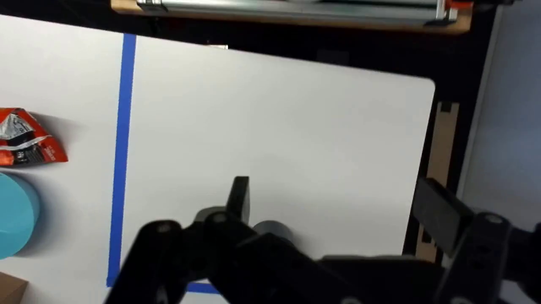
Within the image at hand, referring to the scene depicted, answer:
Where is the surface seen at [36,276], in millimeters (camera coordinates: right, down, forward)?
(-494, 258, 649)

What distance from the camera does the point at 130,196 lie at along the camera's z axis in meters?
0.636

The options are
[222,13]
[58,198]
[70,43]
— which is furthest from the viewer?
[58,198]

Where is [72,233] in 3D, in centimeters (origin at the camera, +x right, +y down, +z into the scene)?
(-41.2, 16.6, 64.0)

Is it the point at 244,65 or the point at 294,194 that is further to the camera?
the point at 294,194

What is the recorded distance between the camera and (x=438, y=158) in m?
1.405

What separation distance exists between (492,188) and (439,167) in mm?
233

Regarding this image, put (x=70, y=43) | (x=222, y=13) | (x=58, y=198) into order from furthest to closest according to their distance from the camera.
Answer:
(x=58, y=198) > (x=70, y=43) > (x=222, y=13)

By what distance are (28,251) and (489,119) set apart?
61.92 inches

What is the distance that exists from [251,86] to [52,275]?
0.573 metres

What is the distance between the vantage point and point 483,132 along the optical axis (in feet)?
4.279

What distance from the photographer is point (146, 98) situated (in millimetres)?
607

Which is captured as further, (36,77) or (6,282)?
(6,282)

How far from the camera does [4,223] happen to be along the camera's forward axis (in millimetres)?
624

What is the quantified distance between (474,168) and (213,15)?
1.298 meters

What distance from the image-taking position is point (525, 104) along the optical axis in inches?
44.00

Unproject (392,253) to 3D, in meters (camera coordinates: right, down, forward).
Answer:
(0.265, 0.225, 0.691)

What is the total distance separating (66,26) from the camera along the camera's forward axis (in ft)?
1.904

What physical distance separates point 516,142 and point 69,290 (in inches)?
56.77

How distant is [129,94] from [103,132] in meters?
0.093

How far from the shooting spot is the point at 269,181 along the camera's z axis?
25.52 inches

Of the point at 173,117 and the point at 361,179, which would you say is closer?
the point at 173,117

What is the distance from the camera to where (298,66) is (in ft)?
2.012
